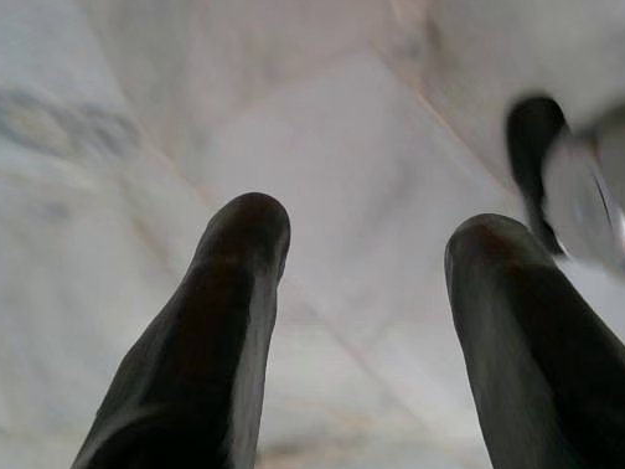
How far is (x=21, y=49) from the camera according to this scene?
72.1 centimetres

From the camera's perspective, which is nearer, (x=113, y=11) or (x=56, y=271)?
(x=113, y=11)

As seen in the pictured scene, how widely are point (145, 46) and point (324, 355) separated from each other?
1.546 feet

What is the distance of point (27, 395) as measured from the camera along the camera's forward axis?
0.86m

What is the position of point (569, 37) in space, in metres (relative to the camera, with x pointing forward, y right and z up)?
(0.557, 0.290, 0.221)

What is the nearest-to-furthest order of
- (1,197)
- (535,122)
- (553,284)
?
(553,284) → (535,122) → (1,197)

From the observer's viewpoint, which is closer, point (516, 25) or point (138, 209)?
point (516, 25)

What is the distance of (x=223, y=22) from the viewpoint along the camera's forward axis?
2.064 feet

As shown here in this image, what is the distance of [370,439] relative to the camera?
0.71 meters

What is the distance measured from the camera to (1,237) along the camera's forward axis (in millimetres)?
821

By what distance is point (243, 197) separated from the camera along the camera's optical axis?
0.10 meters

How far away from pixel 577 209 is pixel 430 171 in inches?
12.81

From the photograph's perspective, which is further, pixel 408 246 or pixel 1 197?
pixel 1 197

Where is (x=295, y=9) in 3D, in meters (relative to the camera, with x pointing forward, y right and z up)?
(0.608, -0.020, 0.272)

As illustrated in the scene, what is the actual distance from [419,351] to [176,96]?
1.508 feet

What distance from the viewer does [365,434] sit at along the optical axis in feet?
2.33

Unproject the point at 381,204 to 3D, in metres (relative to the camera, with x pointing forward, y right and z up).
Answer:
(0.644, 0.087, 0.038)

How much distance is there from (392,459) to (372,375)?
124 mm

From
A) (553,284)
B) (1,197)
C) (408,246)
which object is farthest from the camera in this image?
(1,197)

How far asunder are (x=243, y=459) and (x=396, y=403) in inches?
26.20

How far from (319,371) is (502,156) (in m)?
0.37

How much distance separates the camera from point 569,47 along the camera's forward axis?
1.834 feet

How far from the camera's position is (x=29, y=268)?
0.82m
